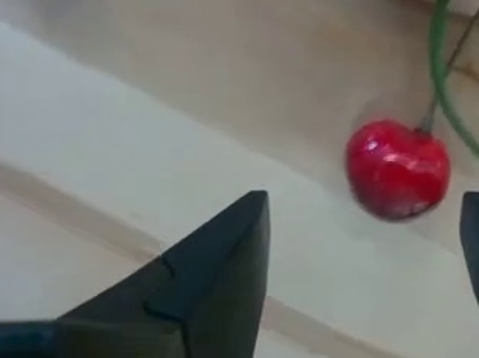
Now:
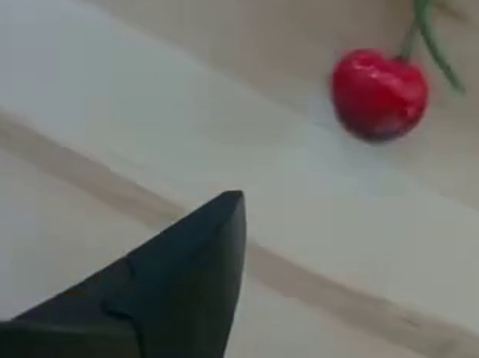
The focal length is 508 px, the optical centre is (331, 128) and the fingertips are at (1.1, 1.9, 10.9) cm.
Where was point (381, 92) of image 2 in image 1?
[396, 170]
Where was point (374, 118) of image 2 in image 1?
[389, 197]
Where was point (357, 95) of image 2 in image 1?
[371, 173]
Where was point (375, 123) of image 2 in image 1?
[391, 201]
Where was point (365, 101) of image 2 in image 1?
[380, 180]
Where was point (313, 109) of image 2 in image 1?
[331, 181]
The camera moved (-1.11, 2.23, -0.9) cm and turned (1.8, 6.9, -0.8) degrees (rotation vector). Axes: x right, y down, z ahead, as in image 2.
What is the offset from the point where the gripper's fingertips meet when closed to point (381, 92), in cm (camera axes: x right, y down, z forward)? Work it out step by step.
Same point in image 1: (396, 170)
Lens distortion: small
Corrected for the turn = (396, 170) rotated by (-1.8, -6.9, 0.8) degrees = (334, 186)
Parallax in y = 186 - 92 = 94 px
Pixels from centre = 186 - 128 = 58 px
Depth = (focal length * move down - pixels from centre * move ahead) / parallax = (508 * 2.23 - 58 * (-0.9)) / 94 = (1132.84 - (-52.2)) / 94 = 1185.04 / 94 = 12.6 cm
Right of the camera = (x - centre x) * depth / focal length = (381 - 331) * 12.6 / 508 = 1.2 cm
Down from the camera = (y - centre y) * depth / focal length = (92 - 128) * 12.6 / 508 = -0.9 cm
Offset = (right, down, depth) - fingertips = (1.2, -0.9, 12.6) - (1.1, 1.9, 10.9) = (0.1, -2.8, 1.7) cm
Between the fingers? no
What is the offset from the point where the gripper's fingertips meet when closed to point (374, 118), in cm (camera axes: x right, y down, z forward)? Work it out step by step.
Same point in image 1: (389, 197)
Lens distortion: small
Corrected for the turn = (389, 197) rotated by (-1.8, -6.9, 0.8) degrees = (327, 213)
Parallax in y = 213 - 118 = 95 px
Pixels from centre = 213 - 128 = 85 px
Depth = (focal length * move down - pixels from centre * move ahead) / parallax = (508 * 2.23 - 85 * (-0.9)) / 95 = (1132.84 - (-76.5)) / 95 = 1209.34 / 95 = 12.7 cm
Right of the camera = (x - centre x) * depth / focal length = (374 - 331) * 12.7 / 508 = 1.1 cm
Down from the camera = (y - centre y) * depth / focal length = (118 - 128) * 12.7 / 508 = -0.2 cm
Offset = (right, down, depth) - fingertips = (1.1, -0.2, 12.7) - (1.1, 1.9, 10.9) = (0.0, -2.1, 1.8) cm
Between the fingers? no
